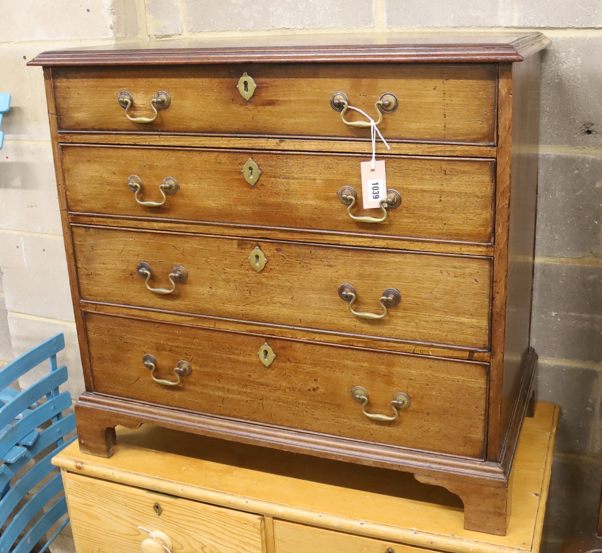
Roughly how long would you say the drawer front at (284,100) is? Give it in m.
0.72 m

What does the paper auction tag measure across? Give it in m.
0.04 m

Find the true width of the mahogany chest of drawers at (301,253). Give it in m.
0.90 m

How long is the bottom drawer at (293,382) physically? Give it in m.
0.72 m

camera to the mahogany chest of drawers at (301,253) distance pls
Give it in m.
1.83 m

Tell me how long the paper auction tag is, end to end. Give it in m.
0.08 m

